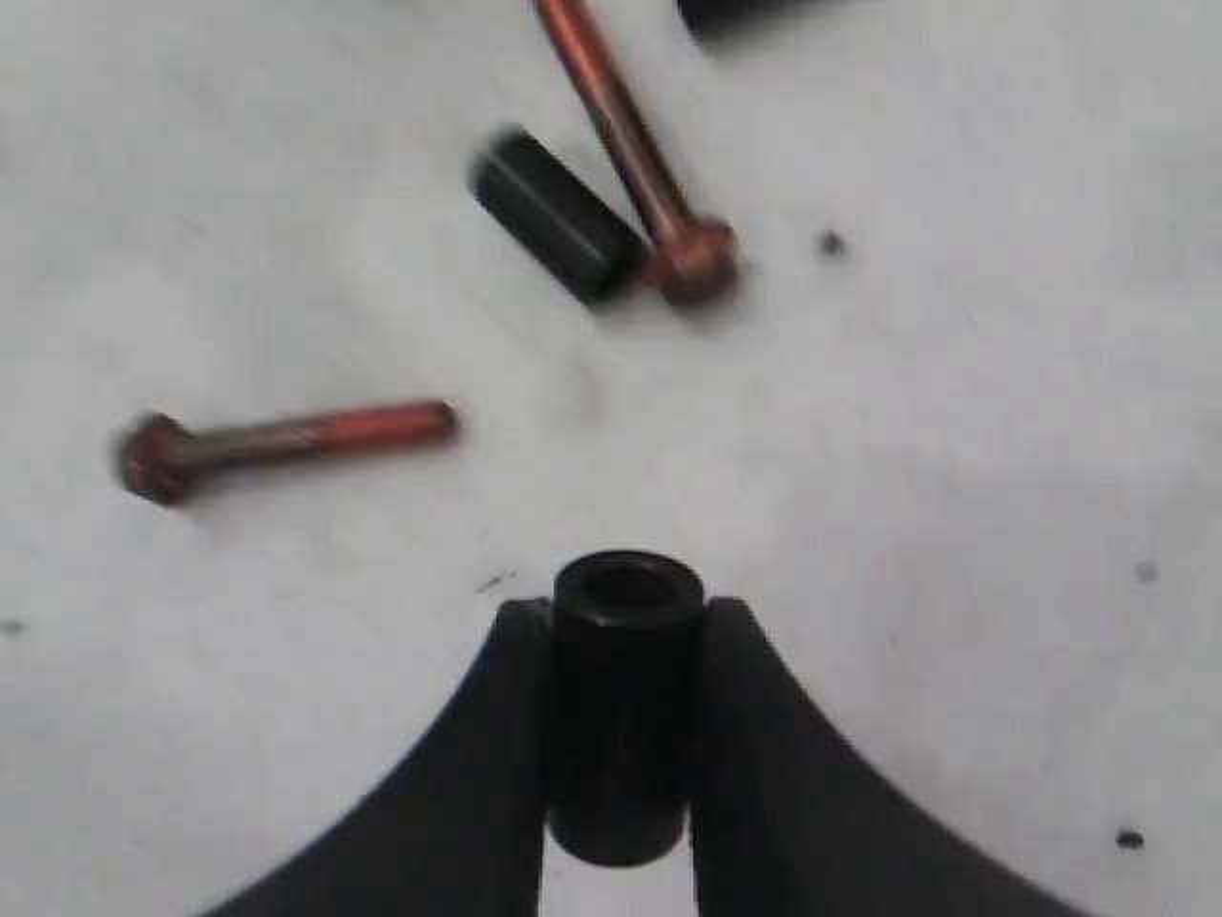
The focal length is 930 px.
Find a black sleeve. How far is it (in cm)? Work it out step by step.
Pixel: (621, 736)
Edge pixels: (601, 864), (637, 551)
Span in the image = sqrt((637 - 601)^2 + (864 - 551)^2) = 315 px
Actual span ≈ 3.5 cm
Distance from the camera = focal length * actual span / span in the image = 930 * 3.5 / 315 = 10.3 cm
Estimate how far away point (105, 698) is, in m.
0.218
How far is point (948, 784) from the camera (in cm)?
17.6
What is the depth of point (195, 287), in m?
0.223
